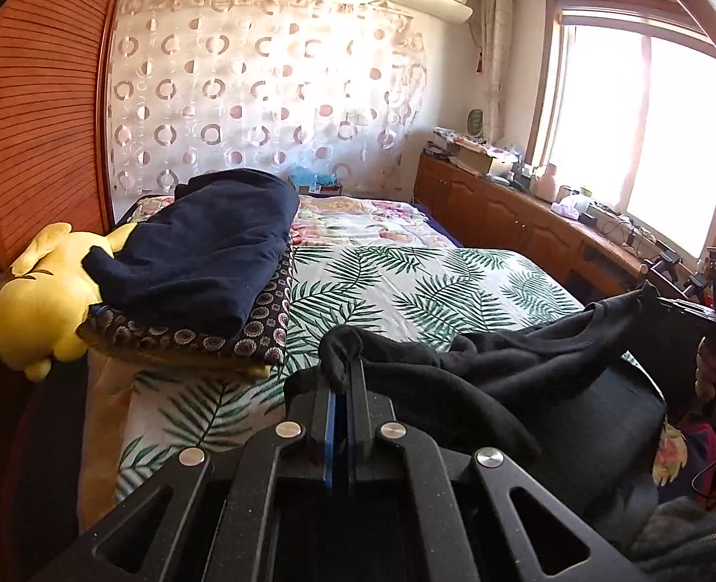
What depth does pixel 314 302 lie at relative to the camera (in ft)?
1.170

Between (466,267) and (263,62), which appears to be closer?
(466,267)

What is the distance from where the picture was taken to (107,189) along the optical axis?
89.5 centimetres

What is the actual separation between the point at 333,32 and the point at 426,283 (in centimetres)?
202.7

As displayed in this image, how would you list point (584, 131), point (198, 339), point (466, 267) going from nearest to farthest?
1. point (198, 339)
2. point (466, 267)
3. point (584, 131)

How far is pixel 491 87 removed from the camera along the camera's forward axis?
1.813 m

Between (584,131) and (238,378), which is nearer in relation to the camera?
(238,378)

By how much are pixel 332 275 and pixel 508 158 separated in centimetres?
186.5

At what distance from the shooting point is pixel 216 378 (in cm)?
23.0

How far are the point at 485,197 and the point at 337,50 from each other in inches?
53.79

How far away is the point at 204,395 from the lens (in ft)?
0.733

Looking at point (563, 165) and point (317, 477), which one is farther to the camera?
point (563, 165)

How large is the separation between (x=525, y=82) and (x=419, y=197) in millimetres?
1293

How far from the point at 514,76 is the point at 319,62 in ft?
4.726

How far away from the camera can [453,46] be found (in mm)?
1781

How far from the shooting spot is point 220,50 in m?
1.354

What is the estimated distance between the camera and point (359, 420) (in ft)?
0.275

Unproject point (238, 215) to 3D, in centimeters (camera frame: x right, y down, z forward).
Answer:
(-13.0, -8.2, 31.5)

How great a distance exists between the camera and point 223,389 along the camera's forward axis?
0.234 m

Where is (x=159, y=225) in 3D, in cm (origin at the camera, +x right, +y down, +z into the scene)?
(-19.8, -6.6, 26.2)

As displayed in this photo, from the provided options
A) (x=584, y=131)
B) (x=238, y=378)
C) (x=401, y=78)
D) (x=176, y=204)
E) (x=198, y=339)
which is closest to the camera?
(x=198, y=339)

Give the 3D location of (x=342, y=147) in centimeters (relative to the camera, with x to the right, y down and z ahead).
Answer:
(-9.7, -100.9, 202.1)

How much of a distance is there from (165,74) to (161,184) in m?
0.766
